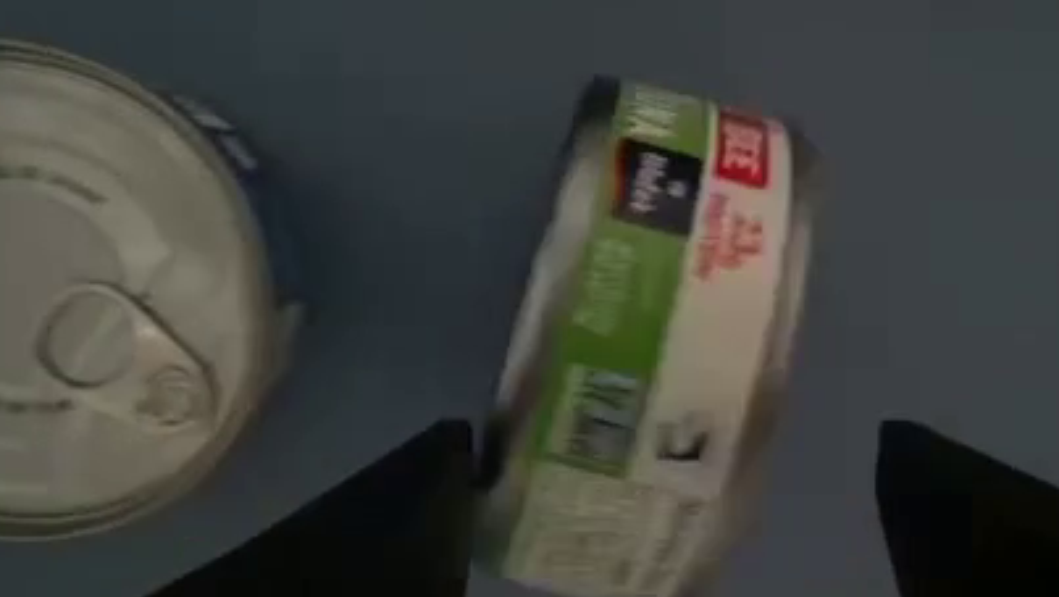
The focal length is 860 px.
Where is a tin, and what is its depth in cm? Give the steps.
Pixel: (30, 280)
Opposite edges: (27, 46), (27, 537)
Span in pixels = 537 - 46 = 491 px
Real span ≈ 8.3 cm
Depth = focal length × real span / span in pixels = 860 × 8.3 / 491 = 14.5 cm
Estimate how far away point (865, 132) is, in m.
0.186
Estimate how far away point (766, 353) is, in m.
0.101
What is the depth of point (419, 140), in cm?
17.6
